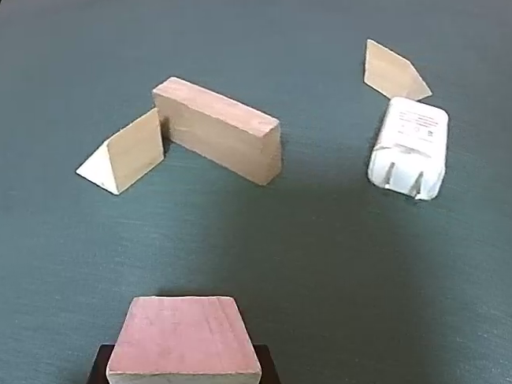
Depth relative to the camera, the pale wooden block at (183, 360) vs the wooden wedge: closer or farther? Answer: closer
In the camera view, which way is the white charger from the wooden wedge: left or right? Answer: right
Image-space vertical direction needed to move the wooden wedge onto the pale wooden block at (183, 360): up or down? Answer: down
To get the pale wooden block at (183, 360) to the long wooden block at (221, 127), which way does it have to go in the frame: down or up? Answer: up
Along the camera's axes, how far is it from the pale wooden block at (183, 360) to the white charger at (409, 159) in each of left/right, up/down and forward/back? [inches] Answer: 3 right, 2 up, 3 forward
